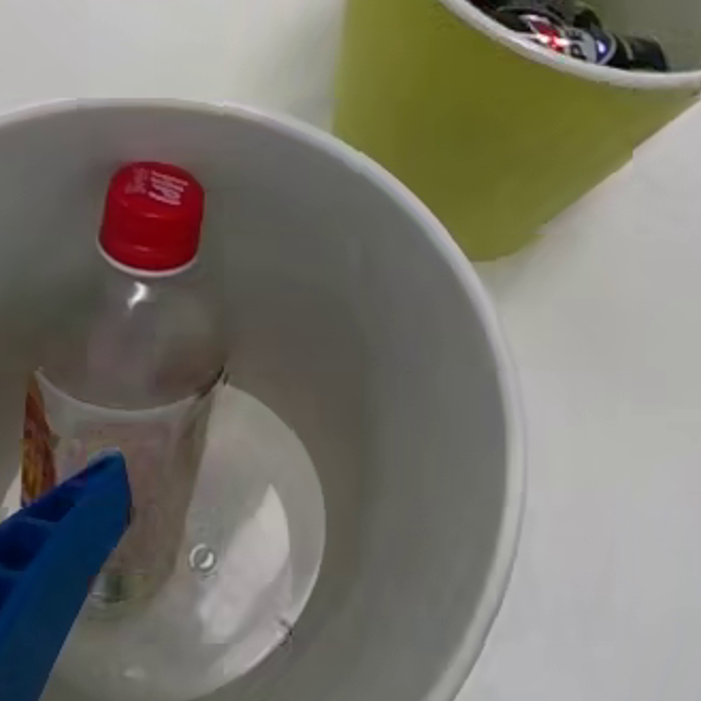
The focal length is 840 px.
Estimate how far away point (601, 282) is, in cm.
53.8
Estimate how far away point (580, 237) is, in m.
0.548
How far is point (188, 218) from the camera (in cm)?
26.1
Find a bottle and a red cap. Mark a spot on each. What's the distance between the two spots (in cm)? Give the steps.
Bottle: at (143, 354), depth ≈ 26.3 cm
Red cap: at (143, 218), depth ≈ 25.3 cm
Difference across the image ≈ 4.3 cm
Depth difference = 26.3 − 25.3 = 1.0 cm
Distance = √(difference across the image² + depth difference²) = √(4.3² + 1.0²) = 4.4 cm
